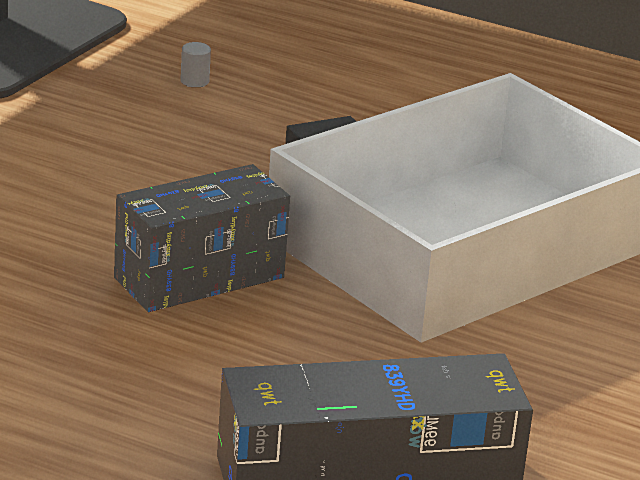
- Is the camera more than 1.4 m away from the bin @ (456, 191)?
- yes
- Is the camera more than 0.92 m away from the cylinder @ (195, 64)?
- yes
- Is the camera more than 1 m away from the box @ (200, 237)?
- yes
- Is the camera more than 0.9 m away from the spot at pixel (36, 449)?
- yes
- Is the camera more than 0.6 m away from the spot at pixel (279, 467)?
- yes
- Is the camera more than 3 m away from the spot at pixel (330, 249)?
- no
